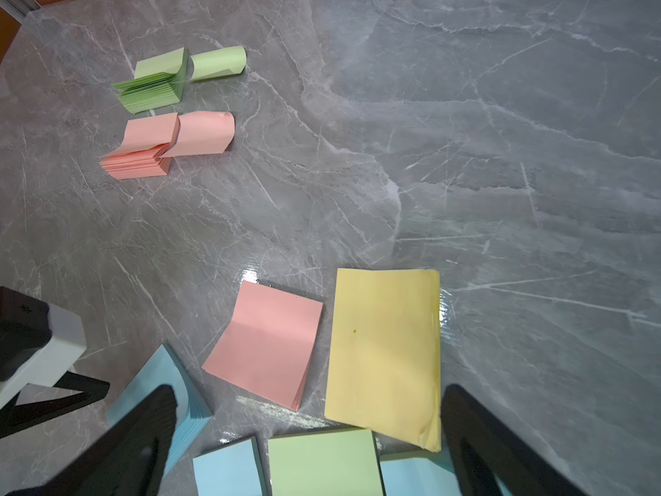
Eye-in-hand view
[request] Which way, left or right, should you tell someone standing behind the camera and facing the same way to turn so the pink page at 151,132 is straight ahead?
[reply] left
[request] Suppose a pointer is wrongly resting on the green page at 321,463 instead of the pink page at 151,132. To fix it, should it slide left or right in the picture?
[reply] left
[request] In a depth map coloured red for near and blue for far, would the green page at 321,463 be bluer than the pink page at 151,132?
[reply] no
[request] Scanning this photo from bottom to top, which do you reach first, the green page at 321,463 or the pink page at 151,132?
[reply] the green page
